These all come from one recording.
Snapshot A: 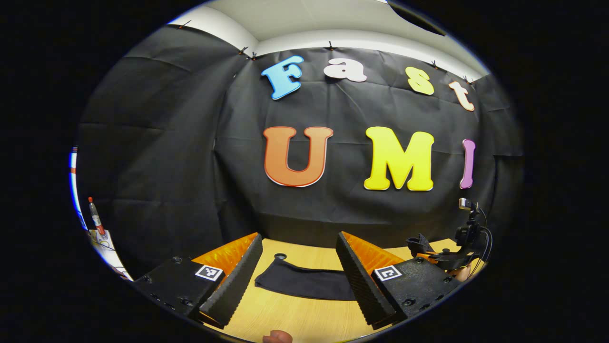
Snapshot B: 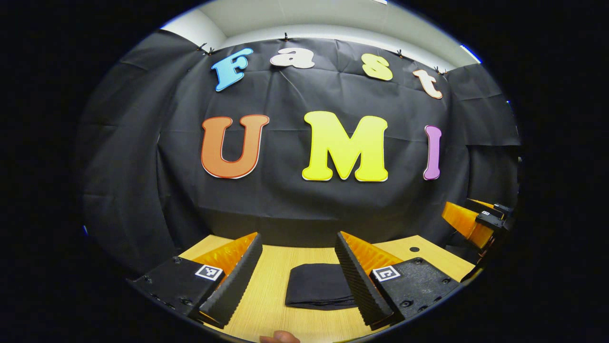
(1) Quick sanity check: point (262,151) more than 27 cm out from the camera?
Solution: yep
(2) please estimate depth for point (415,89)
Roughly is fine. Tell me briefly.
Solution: 56 cm from the camera.
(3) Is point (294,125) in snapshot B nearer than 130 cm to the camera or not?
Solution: yep
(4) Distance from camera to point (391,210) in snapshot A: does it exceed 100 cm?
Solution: nope
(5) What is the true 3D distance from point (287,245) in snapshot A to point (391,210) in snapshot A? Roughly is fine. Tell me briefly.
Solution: About 57 cm apart.
